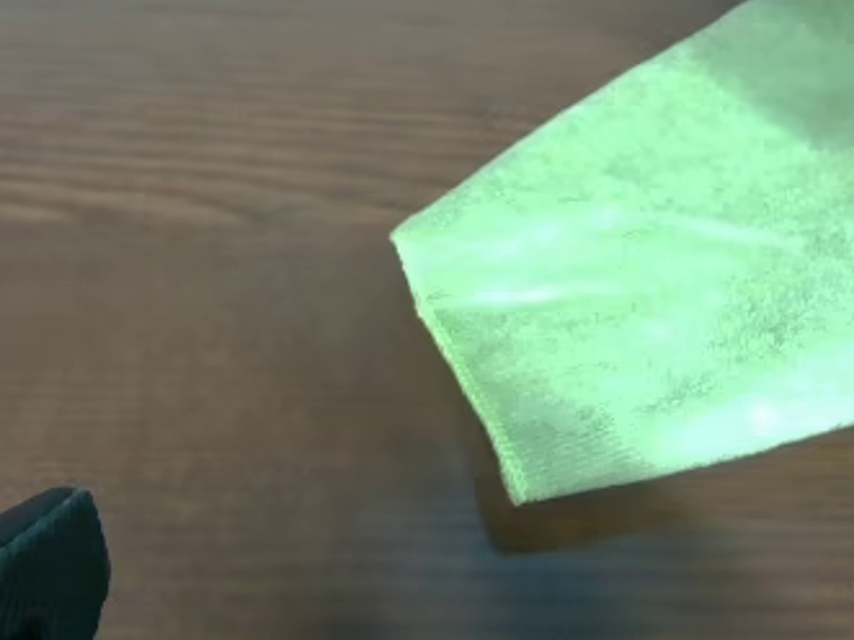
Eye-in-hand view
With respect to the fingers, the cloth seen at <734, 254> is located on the right.
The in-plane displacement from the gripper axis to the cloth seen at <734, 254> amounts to 3.8 in to the right and 2.9 in down.
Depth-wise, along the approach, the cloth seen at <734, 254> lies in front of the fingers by 8.5 in.
